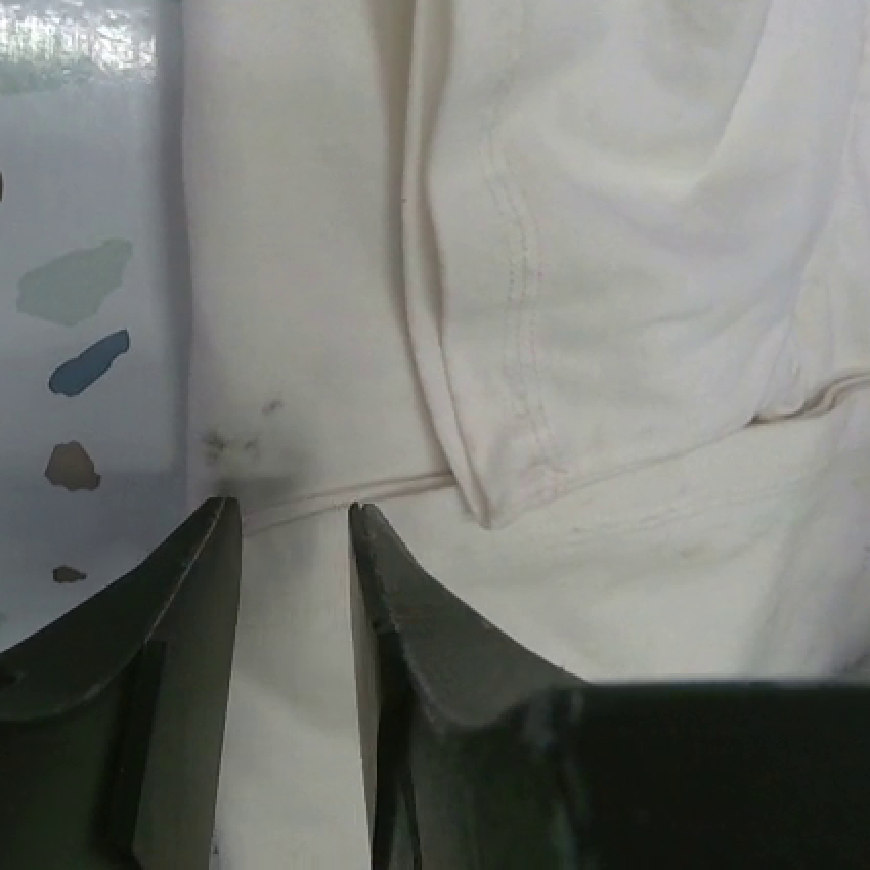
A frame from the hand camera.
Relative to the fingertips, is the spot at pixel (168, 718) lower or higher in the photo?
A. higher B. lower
B
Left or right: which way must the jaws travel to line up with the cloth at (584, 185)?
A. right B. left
A
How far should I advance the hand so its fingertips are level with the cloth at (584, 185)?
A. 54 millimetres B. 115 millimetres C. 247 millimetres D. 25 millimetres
A
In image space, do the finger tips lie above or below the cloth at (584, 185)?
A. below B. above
A
